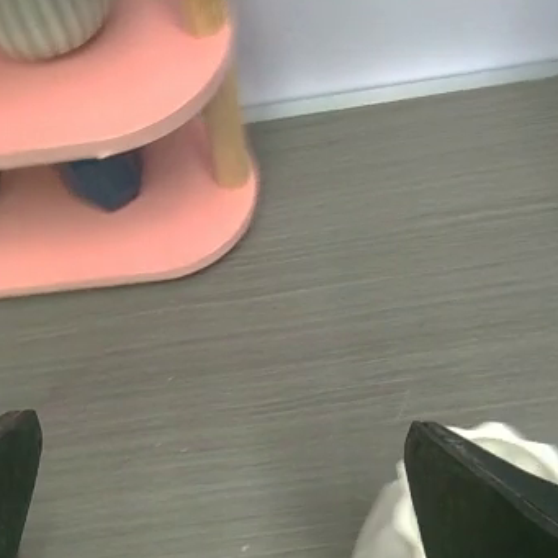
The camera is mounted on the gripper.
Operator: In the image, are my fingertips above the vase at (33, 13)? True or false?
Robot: false
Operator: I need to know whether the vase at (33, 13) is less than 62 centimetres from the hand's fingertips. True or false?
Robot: true
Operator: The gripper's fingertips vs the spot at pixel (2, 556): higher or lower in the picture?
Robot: higher
